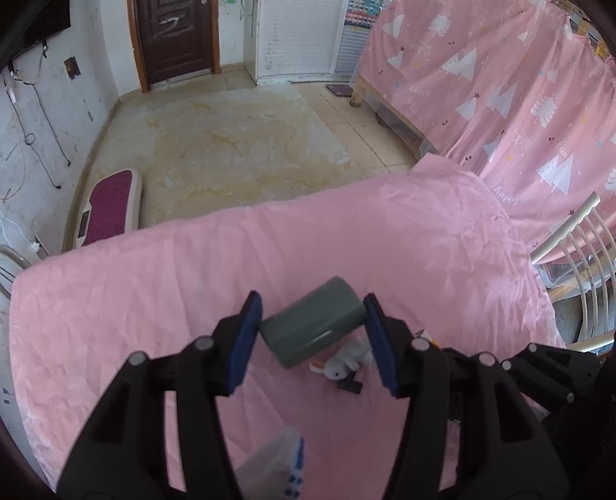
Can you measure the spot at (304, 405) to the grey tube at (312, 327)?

approx. 5.5 centimeters

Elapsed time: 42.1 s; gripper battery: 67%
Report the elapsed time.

42.1 s

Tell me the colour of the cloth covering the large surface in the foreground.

The cloth is pink.

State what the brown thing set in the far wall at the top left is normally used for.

Entering or leaving a room

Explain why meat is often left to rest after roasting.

Resting helps the meat keep more of its juices when it is cut.

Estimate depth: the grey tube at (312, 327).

approx. 10.1 centimeters

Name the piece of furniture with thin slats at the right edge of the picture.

A chair

